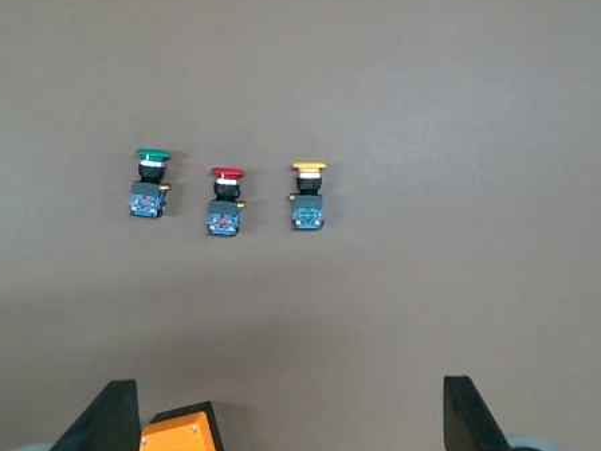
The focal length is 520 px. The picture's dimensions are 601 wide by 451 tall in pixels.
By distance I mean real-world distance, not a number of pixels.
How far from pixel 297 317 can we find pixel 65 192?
0.319 metres

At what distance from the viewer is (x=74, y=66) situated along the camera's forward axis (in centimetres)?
62.9

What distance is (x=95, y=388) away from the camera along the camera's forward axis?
2.142 ft

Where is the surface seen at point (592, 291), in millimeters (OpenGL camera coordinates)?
(350, -80, -608)

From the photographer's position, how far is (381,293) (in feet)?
2.047

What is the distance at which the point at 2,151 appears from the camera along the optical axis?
2.103ft

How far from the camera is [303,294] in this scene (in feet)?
2.066

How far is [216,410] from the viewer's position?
0.645 m

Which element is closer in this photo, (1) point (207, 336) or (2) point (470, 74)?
(2) point (470, 74)

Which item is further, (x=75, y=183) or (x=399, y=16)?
(x=75, y=183)

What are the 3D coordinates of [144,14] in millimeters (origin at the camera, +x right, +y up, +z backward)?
(-188, 254, -619)

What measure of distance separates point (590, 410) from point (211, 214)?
0.510 m

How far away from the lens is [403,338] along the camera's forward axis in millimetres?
626

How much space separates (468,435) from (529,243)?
54.1 centimetres

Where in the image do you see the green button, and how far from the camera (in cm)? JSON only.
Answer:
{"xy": [149, 183], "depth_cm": 61.1}

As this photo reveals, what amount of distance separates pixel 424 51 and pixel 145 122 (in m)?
0.345

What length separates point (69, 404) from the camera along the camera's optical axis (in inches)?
25.82
